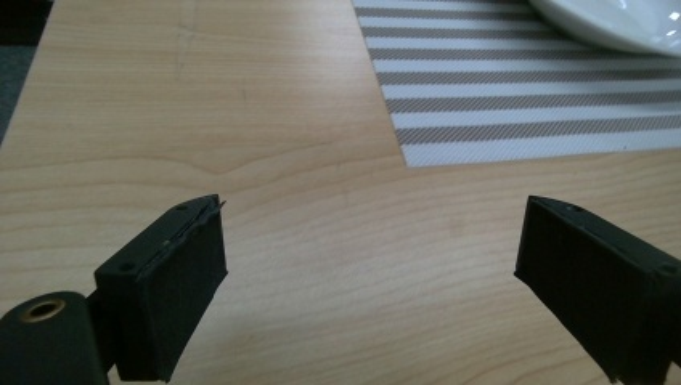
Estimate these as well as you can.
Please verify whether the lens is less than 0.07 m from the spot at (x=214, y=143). no
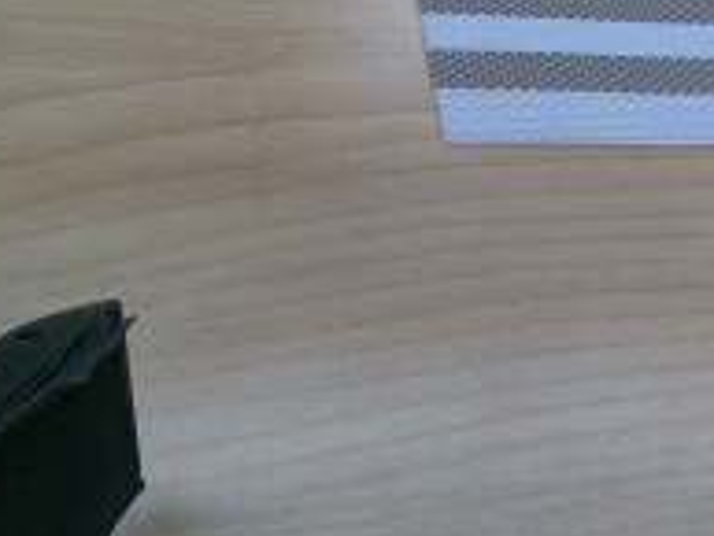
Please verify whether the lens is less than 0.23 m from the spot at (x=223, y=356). yes
